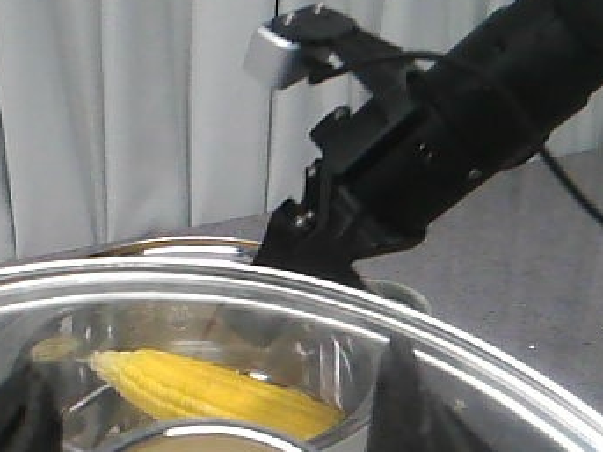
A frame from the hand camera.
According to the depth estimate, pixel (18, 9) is 29.0 inches from the camera.
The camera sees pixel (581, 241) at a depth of 36.7 inches.
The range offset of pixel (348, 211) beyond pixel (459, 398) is 8.2 inches.
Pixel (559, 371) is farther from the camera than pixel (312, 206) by 11.6 inches.
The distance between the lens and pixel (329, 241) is 15.1 inches.
